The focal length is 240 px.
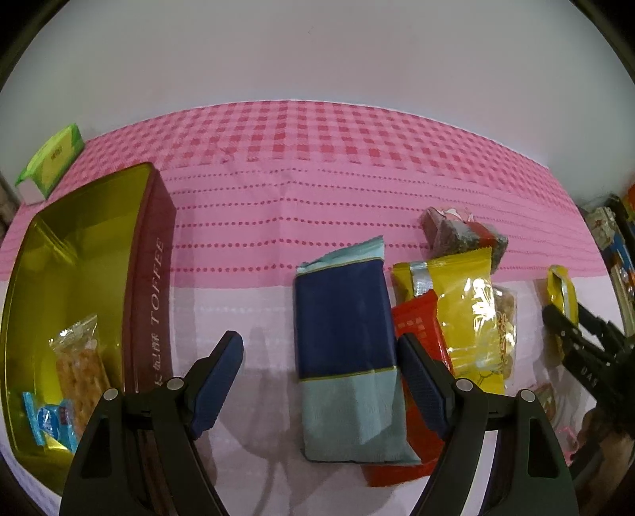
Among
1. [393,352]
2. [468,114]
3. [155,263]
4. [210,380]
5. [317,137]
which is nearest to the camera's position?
[210,380]

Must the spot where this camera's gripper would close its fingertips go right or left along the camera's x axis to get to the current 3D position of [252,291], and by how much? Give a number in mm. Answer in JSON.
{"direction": "left", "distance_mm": 42}

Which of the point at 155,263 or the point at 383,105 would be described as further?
the point at 383,105

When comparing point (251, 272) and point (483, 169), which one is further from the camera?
point (483, 169)

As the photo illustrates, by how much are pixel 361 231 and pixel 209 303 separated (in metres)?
0.120

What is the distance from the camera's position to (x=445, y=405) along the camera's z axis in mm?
63

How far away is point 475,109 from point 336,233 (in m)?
0.380

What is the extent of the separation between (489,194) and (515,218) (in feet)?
0.149

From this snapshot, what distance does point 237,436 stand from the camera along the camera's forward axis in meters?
0.107

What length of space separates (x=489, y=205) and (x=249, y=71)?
0.358 metres

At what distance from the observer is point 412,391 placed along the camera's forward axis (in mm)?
88

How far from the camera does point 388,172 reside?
8.80 inches

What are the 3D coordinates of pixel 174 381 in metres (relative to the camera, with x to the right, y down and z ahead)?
(-0.051, 0.040, 0.069)

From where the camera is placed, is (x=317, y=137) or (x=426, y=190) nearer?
(x=426, y=190)

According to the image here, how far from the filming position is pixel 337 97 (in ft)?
0.982

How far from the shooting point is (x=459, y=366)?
114 mm

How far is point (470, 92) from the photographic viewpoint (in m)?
0.266

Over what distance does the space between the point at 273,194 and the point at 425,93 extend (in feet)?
1.018

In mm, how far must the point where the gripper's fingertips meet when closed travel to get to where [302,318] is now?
11

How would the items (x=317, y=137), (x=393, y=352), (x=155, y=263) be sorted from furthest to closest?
(x=317, y=137), (x=155, y=263), (x=393, y=352)

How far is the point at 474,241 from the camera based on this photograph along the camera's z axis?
0.142 meters

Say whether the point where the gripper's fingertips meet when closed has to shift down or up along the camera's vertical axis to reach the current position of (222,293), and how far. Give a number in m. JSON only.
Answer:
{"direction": "up", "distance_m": 0.019}

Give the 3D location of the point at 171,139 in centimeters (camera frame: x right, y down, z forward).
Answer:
(-18.3, -16.1, 23.4)

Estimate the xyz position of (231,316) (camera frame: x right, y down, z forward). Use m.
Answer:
(-0.054, 0.030, 0.142)

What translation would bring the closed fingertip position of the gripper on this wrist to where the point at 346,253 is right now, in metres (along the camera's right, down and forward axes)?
(0.016, -0.043, 0.007)

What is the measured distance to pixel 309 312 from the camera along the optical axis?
0.130 metres

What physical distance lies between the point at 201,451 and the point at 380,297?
13.6 centimetres
